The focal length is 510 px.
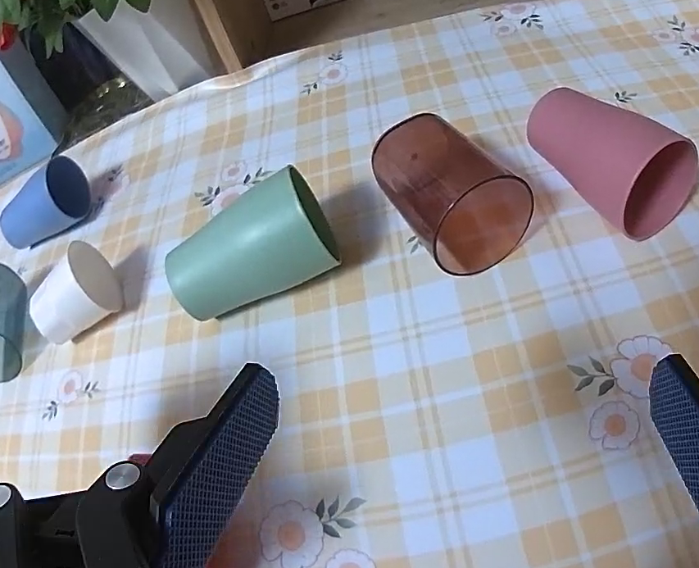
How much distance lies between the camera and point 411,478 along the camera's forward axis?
254 millimetres

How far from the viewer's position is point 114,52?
51.4cm

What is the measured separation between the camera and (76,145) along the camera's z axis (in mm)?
612

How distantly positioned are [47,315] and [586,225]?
411mm

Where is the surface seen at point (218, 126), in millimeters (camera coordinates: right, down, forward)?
(-144, -161, 508)

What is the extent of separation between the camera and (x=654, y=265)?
0.892 ft

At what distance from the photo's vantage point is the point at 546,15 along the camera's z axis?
460 millimetres

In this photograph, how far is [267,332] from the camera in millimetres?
337

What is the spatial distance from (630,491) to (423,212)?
0.190m

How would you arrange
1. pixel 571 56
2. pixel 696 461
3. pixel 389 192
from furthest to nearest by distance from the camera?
pixel 571 56
pixel 389 192
pixel 696 461

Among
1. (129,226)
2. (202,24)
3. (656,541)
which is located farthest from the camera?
(202,24)

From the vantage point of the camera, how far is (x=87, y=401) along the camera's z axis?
355mm

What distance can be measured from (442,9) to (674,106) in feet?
1.144

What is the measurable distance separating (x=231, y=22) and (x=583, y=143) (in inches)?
16.82

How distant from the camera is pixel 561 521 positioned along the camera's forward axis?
0.704 ft

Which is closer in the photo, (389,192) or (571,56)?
(389,192)

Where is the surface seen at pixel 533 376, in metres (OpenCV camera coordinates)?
(0.098, 0.052, 0.262)

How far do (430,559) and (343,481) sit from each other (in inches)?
2.51

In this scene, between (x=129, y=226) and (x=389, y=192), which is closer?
(x=389, y=192)

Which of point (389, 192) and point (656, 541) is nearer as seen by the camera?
point (656, 541)

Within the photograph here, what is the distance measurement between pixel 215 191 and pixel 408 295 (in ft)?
0.722

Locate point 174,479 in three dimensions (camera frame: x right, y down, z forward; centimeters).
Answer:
(-3.2, 3.4, 8.1)

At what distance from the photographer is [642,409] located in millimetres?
229
